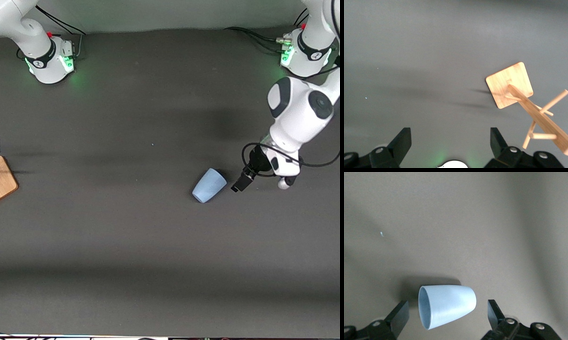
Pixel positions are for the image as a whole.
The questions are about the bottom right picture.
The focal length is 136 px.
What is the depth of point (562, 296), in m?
0.549
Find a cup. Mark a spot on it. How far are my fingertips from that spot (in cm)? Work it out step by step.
Where the fingertips would meet: pixel (448, 308), depth: about 16.4 cm
Cup: pixel (447, 305), depth: about 24.2 cm
Ahead = object depth - fingertip depth = 24.2 - 16.4 = 7.8 cm
Right of the fingertips: about -0.7 cm
Down from the fingertips: about 2.3 cm
Total distance = sqrt(ahead^2 + right^2 + down^2) = sqrt(7.8^2 + (-0.7)^2 + 2.3^2) = 8.2 cm
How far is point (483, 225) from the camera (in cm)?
30.2
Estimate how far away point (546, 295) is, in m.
0.498
